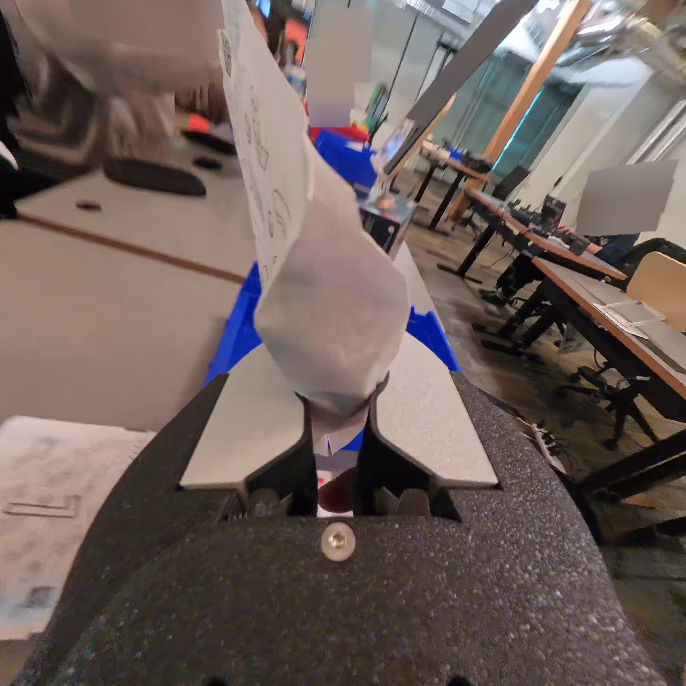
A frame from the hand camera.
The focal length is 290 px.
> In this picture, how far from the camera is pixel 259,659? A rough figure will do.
4 cm
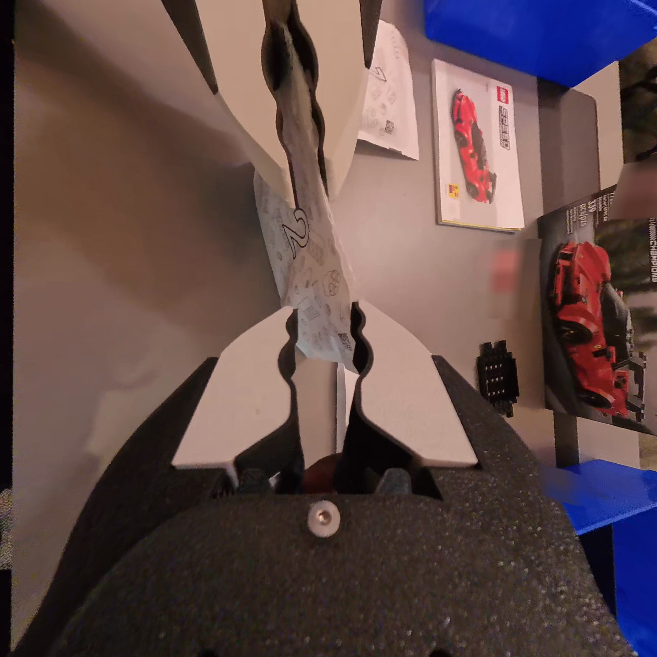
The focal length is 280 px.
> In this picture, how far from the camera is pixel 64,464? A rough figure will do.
21 cm
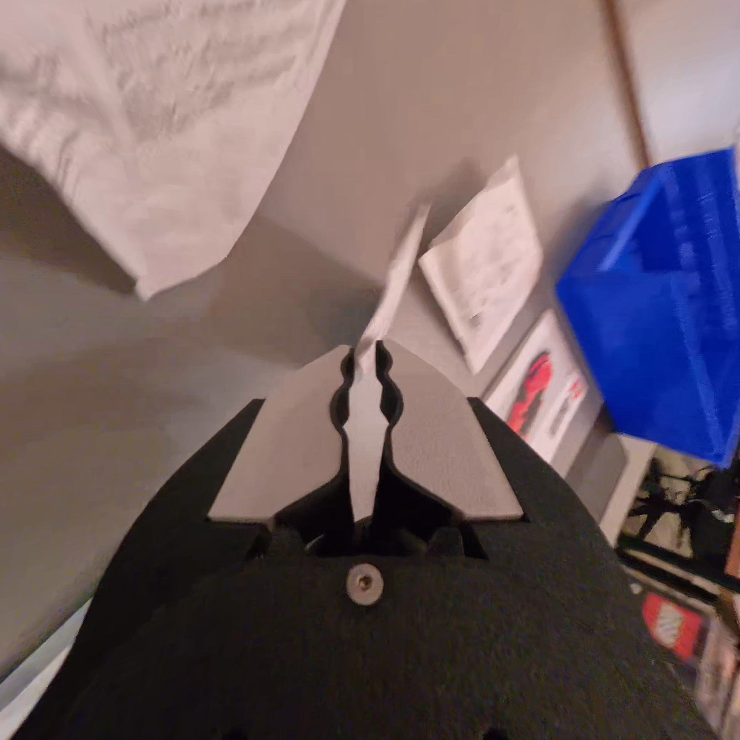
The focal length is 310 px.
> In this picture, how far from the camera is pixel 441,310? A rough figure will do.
26 cm
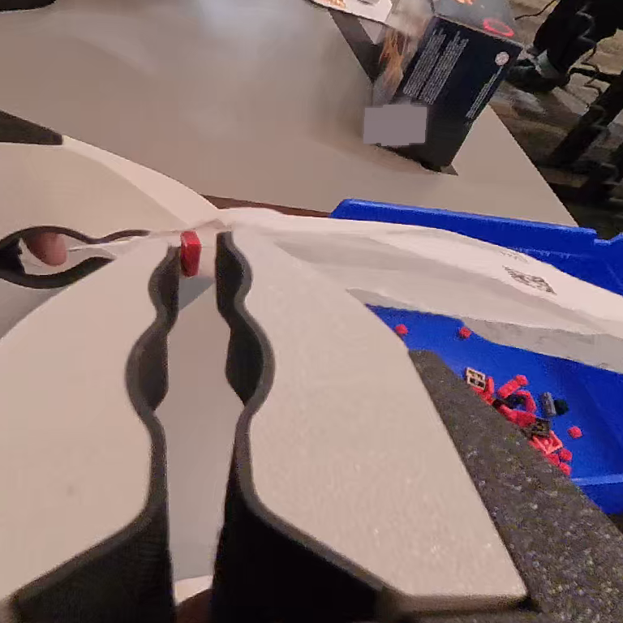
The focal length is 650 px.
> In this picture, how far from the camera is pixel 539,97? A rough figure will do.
310 cm
